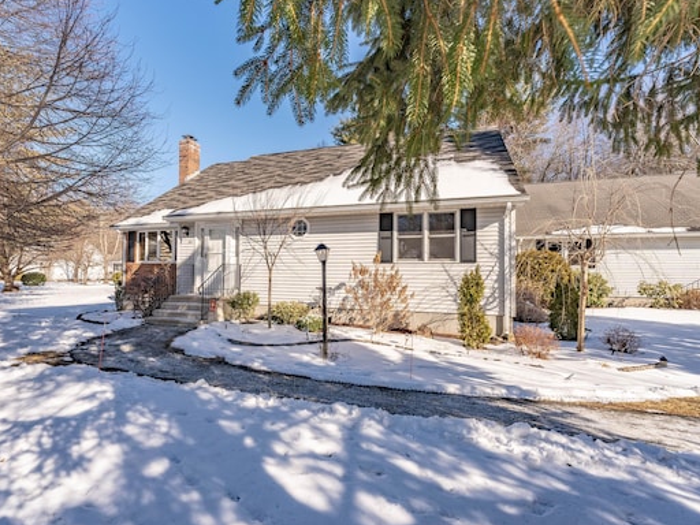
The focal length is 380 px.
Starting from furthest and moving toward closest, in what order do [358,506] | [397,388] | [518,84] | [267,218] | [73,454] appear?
[267,218] > [397,388] > [518,84] > [73,454] > [358,506]

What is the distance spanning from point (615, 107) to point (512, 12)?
1689 mm

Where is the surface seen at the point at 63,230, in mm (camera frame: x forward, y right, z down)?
(5870, -4776, -534)

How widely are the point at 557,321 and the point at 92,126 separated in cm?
1124

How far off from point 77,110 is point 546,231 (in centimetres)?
1239

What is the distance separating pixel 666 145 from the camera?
175 inches

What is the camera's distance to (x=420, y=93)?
2.33m

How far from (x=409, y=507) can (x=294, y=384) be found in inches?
139

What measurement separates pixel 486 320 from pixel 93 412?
26.5ft

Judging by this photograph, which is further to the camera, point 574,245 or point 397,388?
point 574,245

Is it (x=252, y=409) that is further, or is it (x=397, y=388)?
(x=397, y=388)

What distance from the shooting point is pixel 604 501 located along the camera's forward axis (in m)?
2.96

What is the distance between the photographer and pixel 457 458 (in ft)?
11.5

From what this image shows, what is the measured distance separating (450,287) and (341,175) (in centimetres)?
528

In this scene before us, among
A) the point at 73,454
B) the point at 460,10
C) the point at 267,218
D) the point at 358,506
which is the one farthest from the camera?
the point at 267,218

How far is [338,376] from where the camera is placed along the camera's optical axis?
6529 mm

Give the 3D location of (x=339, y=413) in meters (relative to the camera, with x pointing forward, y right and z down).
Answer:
(4.49, -0.14, 1.80)

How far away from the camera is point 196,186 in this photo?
15.5 metres

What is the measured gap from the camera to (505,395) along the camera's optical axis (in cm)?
595

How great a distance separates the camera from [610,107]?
442cm

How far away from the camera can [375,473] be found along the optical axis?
320 centimetres

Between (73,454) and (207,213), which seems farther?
(207,213)

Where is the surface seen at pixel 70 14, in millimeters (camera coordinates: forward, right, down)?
(4439, -3523, -3121)
